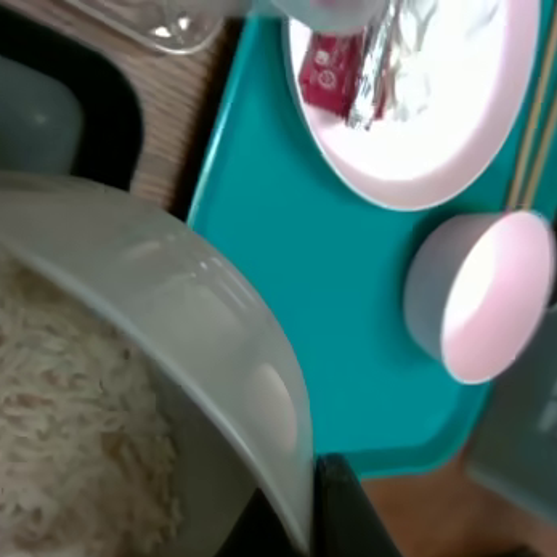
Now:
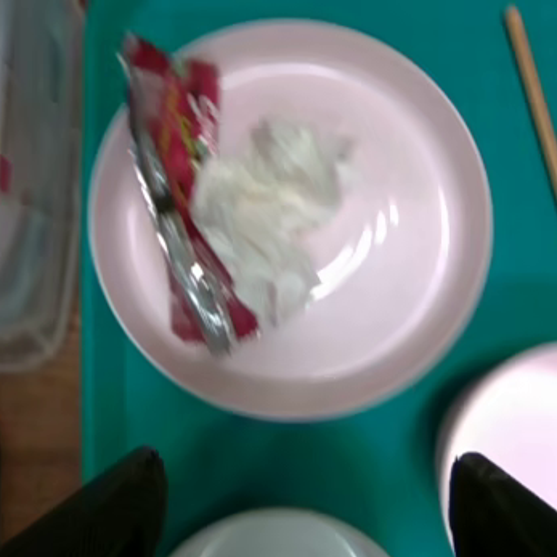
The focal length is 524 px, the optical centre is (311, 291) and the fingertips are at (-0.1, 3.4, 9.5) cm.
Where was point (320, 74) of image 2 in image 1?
out of view
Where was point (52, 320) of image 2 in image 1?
[215, 22]
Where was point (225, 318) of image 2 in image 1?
[378, 99]
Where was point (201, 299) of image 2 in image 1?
[372, 72]
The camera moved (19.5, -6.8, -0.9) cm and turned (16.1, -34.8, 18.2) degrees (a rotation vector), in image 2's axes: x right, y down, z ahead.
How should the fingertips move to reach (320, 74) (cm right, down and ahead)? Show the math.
Match in image 1: out of view, so can't triangulate
Depth: about 25.5 cm
Right of the camera = (x - centre x) * depth / focal length = (320 - 311) * 25.5 / 524 = 0.4 cm
Down from the camera = (y - centre y) * depth / focal length = (74 - 291) * 25.5 / 524 = -10.6 cm
Offset = (right, down, depth) - fingertips = (0.4, -10.6, 25.5) - (-0.1, 3.4, 9.5) = (0.5, -14.0, 16.0) cm
Between the fingers? no
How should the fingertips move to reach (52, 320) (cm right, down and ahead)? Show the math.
Match in image 1: (215, 22)
Lens distortion: small
Corrected for the turn = (215, 22) rotated by (-16.1, 34.8, -18.2) degrees = (483, 173)
Disparity in x = 483 - 52 = 431 px
Pixels from centre = 483 - 311 = 172 px
Depth = (focal length * move right - pixels from centre * move ahead) / disparity = (524 * 19.5 - 172 * (-0.9)) / 431 = (10218 - (-154.8)) / 431 = 10372.8 / 431 = 24.1 cm
Right of the camera = (x - centre x) * depth / focal length = (52 - 311) * 24.1 / 524 = -11.9 cm
Down from the camera = (y - centre y) * depth / focal length = (320 - 291) * 24.1 / 524 = 1.3 cm
Offset = (right, down, depth) - fingertips = (-11.9, 1.3, 24.1) - (-0.1, 3.4, 9.5) = (-11.8, -2.1, 14.6) cm
Between the fingers? no
